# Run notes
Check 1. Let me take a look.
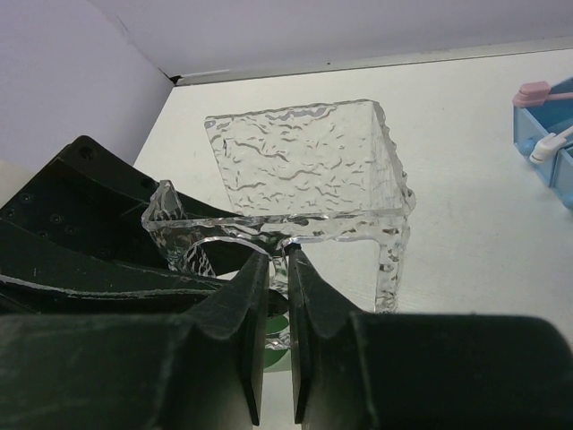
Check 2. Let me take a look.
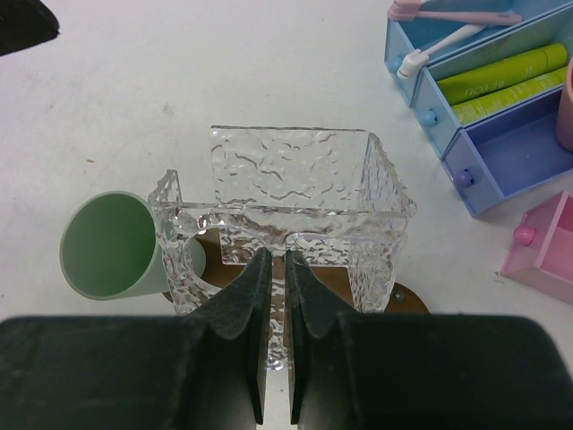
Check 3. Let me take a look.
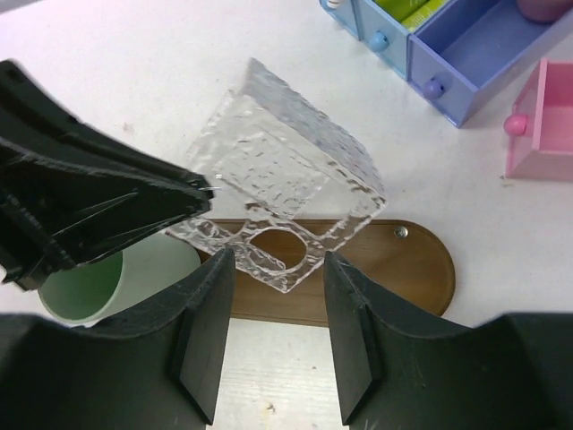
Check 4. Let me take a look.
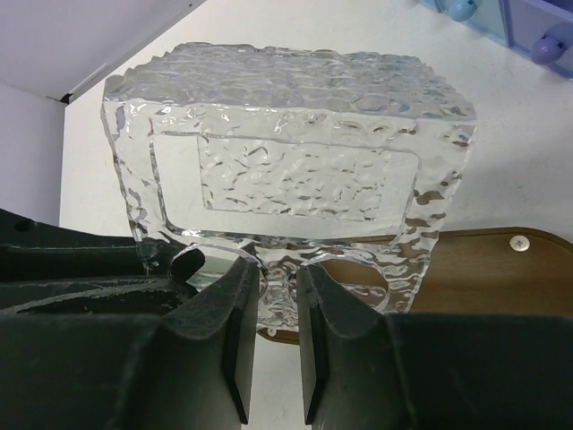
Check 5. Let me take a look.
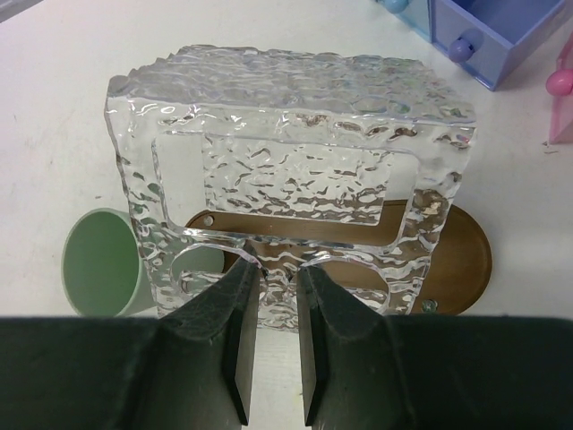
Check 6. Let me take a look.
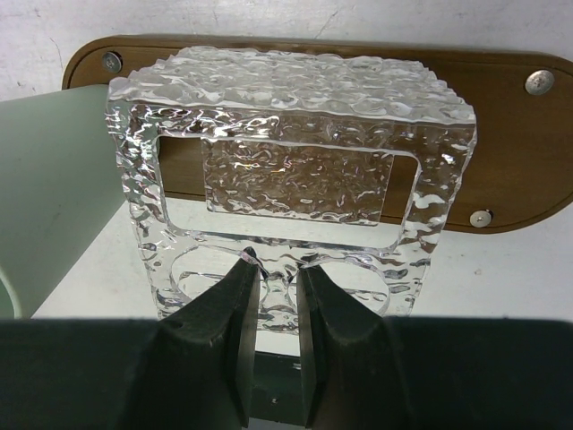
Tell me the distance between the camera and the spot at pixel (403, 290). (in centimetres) I'd say 12.9 centimeters.
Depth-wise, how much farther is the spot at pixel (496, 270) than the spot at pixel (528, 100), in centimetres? Around 8.5 centimeters deeper.
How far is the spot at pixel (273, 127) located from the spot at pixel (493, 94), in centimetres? It comes to 12.1 centimeters.
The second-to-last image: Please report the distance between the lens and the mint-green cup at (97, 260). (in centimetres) The mint-green cup at (97, 260) sits about 30.4 centimeters away.
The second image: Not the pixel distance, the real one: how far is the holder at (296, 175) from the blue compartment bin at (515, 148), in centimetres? Close to 30.6 centimeters.
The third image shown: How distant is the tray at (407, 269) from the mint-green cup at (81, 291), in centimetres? Close to 28.0 centimeters.
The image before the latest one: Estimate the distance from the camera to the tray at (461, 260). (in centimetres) I'd estimate 28.1 centimeters.
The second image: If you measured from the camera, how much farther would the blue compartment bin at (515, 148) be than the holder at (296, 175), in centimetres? About 17.7 centimeters.
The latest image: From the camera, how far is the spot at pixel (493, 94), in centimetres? 15.9 centimeters or so.
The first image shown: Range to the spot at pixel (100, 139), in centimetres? Maybe 82.2 centimeters.
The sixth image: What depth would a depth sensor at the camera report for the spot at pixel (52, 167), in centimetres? 12.8 centimeters or so.
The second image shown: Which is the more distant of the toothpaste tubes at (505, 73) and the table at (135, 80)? The table is further.
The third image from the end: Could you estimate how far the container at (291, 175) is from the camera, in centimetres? Maybe 10.5 centimeters.
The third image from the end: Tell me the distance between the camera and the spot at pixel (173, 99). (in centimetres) Depth: 9.5 centimeters.
